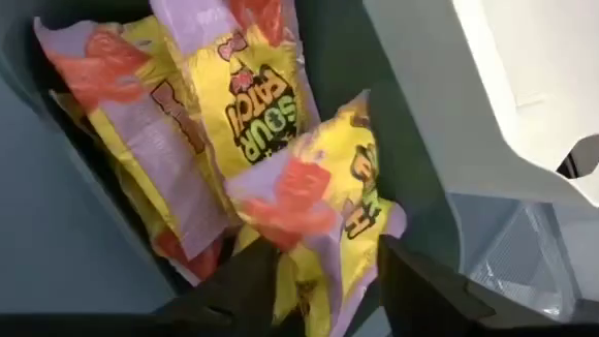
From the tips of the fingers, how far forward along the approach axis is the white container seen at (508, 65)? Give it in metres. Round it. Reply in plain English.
Close to 0.18 meters.
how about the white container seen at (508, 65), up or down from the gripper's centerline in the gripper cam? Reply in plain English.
Shift up.
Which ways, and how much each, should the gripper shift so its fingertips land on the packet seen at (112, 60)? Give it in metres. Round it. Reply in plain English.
Go 0.06 meters left, 0.06 meters up and 0.00 meters back.
